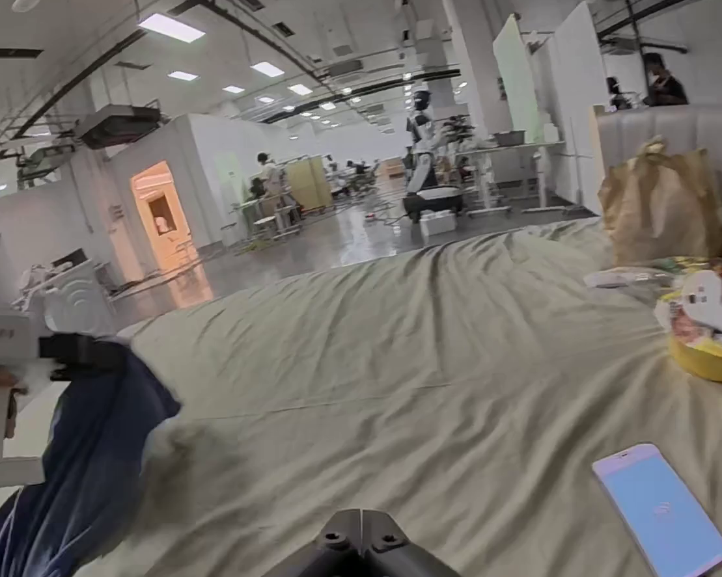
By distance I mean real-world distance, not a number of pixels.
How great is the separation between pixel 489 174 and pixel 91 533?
476.3cm

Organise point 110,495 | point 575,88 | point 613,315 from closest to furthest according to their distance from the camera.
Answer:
point 110,495
point 613,315
point 575,88

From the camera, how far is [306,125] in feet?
23.62

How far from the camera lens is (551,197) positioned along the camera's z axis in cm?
395.8

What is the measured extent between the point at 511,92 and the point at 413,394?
4.53 metres

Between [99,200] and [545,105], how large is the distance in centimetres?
776.9

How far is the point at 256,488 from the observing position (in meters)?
0.36

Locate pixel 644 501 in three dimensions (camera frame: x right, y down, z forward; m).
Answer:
(0.250, 0.171, 0.219)

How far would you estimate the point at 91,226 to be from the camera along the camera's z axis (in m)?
6.33

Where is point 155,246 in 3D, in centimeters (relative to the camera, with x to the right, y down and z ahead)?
(-420.4, -101.6, 692.8)

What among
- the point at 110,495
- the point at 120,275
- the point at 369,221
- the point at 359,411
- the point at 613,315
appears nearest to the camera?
the point at 110,495

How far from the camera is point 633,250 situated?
620 mm

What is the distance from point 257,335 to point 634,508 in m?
0.77

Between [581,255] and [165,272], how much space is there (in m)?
7.32

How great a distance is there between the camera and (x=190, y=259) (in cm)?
682.4

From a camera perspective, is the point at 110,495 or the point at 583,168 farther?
the point at 583,168

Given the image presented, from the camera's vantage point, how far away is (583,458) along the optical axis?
0.29 meters

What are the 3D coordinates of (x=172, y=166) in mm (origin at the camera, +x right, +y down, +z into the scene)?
(-3728, -2582, 6680)

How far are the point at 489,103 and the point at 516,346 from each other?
18.738ft

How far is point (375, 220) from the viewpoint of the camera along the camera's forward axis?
524.9 centimetres

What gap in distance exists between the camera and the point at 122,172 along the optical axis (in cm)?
665.0

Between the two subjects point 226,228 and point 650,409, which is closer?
point 650,409

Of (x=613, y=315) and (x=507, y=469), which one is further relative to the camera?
(x=613, y=315)
